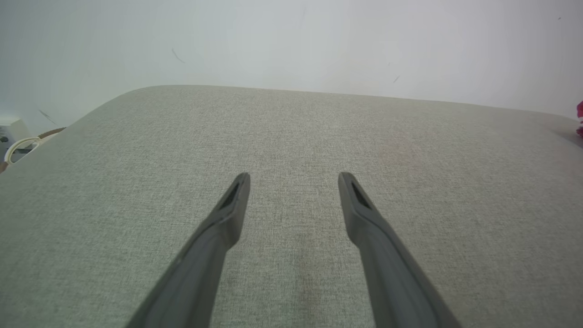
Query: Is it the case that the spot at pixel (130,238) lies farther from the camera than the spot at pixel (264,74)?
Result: No.
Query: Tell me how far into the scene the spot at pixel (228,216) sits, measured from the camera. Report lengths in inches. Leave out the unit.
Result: 3.2
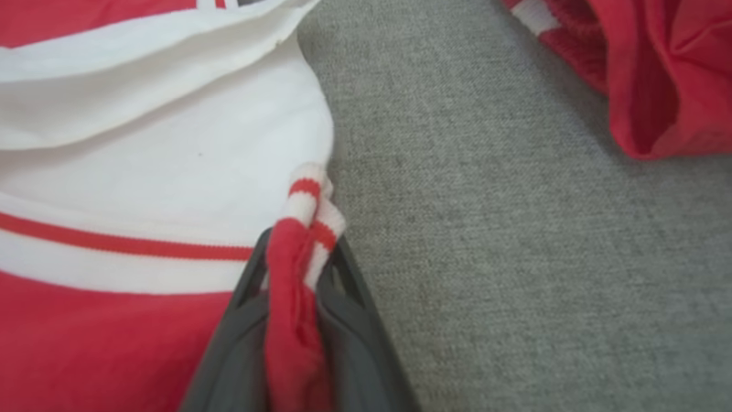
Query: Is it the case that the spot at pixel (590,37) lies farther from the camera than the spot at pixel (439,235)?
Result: Yes.
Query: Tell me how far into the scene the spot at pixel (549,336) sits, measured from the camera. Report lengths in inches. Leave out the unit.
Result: 3.5
